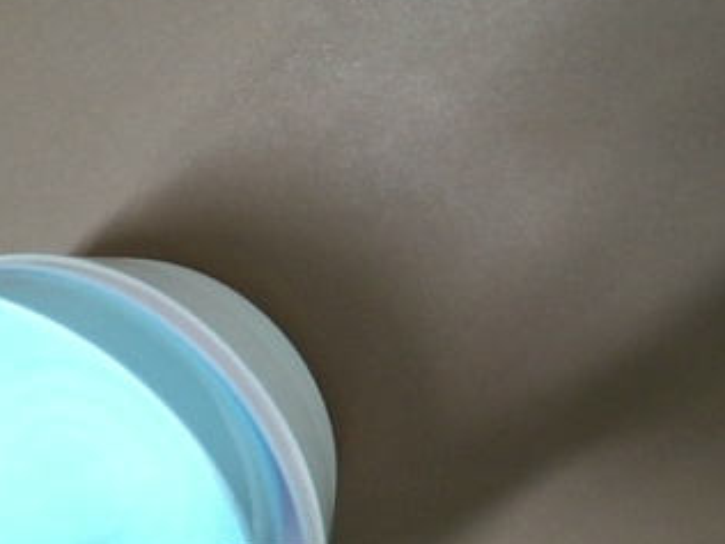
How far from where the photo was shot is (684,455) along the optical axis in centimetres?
19.6

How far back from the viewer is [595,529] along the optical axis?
0.673ft

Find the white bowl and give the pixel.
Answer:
(283, 361)

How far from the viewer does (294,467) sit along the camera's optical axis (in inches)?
6.70

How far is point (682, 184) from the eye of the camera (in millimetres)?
183

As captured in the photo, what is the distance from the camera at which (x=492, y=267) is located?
0.650 feet

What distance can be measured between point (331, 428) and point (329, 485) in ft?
0.06

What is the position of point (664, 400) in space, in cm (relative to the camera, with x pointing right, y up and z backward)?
(6.5, -2.8, -19.4)

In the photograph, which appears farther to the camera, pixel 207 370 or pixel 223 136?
pixel 223 136

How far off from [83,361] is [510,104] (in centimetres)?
10.8

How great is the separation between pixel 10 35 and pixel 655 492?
0.618ft

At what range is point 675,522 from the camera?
20.0 cm

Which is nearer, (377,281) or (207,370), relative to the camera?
(207,370)

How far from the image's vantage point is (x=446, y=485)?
213 millimetres

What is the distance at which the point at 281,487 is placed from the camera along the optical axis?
0.17m

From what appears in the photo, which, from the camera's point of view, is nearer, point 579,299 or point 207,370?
point 207,370

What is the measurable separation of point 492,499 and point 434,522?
0.052 feet

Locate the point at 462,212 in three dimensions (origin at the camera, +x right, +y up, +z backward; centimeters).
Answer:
(2.2, 1.3, -19.7)
